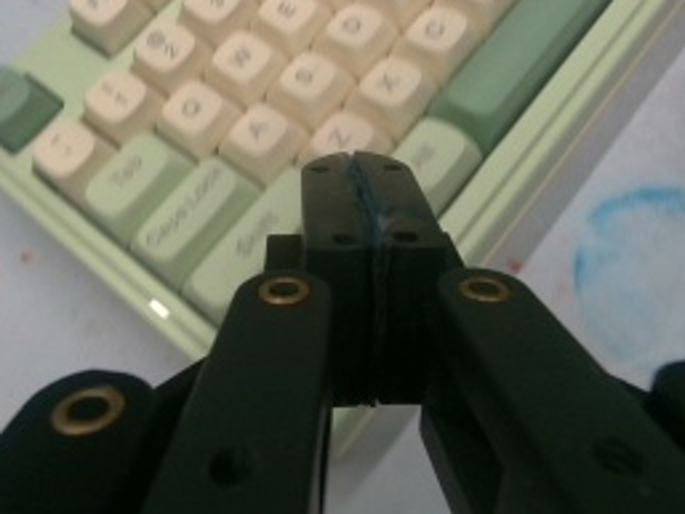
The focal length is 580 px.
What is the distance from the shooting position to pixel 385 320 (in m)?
0.090

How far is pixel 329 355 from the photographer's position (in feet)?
0.227

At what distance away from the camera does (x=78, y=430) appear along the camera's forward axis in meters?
0.057

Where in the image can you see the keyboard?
(289, 67)

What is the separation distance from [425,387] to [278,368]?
0.113 ft

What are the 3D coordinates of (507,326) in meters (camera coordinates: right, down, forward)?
(0.020, 0.008, 0.072)

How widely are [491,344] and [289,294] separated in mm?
28

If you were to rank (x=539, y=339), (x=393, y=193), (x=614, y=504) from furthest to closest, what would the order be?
(x=393, y=193) > (x=539, y=339) > (x=614, y=504)

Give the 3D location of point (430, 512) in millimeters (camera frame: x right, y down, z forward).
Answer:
(23, 68, 156)

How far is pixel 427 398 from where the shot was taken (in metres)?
0.088

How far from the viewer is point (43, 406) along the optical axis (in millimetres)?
60

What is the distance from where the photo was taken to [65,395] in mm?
62

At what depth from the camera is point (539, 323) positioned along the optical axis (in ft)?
0.240

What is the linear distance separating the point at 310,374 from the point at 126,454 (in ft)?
0.065

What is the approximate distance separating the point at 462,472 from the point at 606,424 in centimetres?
2.5

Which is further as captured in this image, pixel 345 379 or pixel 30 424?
pixel 345 379

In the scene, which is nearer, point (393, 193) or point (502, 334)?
point (502, 334)

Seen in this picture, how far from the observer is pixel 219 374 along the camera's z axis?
0.205ft
